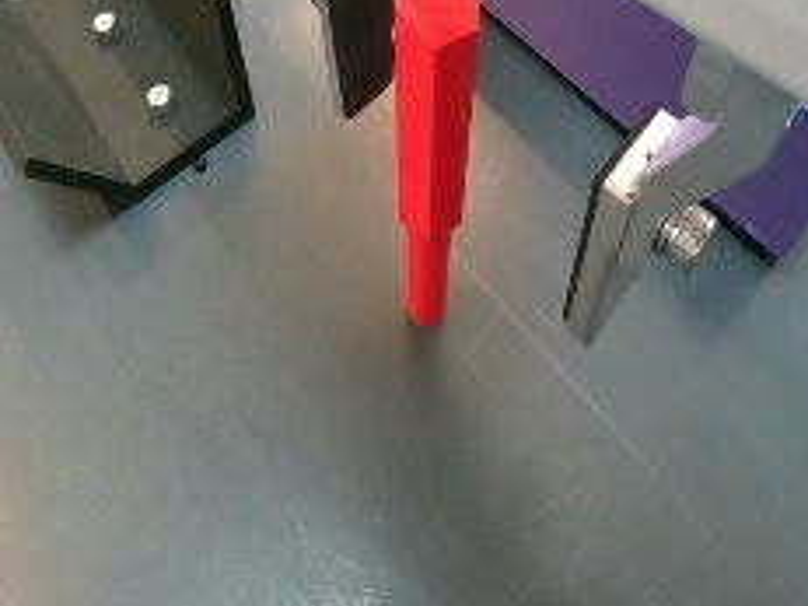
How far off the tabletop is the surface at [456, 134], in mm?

Measured up from the tabletop, the surface at [456, 134] is at 77 millimetres.

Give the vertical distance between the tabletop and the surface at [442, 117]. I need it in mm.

Measured up from the tabletop, the surface at [442, 117] is at 84 millimetres.

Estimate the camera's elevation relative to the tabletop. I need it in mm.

The camera is 180 millimetres above the tabletop.

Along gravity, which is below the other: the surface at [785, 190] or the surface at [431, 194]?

The one that's lower is the surface at [785, 190].

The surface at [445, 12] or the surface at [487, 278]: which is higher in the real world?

The one that's higher is the surface at [445, 12].

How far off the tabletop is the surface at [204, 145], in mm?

Measured up from the tabletop, the surface at [204, 145] is at 0 millimetres.

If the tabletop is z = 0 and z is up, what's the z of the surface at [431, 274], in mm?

Relative to the tabletop, the height of the surface at [431, 274] is 28 millimetres.

